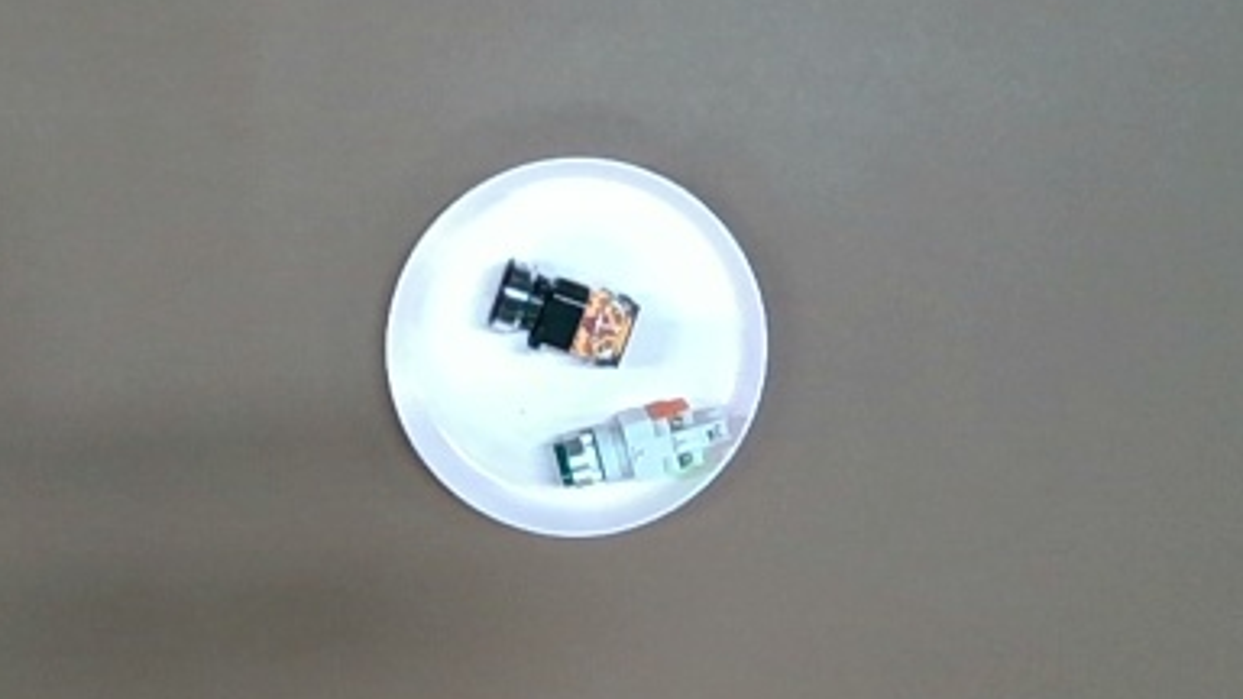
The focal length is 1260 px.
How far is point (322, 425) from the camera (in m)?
0.634
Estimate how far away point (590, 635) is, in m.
0.645
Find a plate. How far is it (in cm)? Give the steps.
Pixel: (487, 402)
Endpoints: (386, 347), (765, 347)
Size in pixels = 765 - 386 = 379 px
Real size: about 18.5 cm
Depth = focal length * real size / size in pixels = 1260 * 18.5 / 379 = 61.5 cm
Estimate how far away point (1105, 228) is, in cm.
61.1
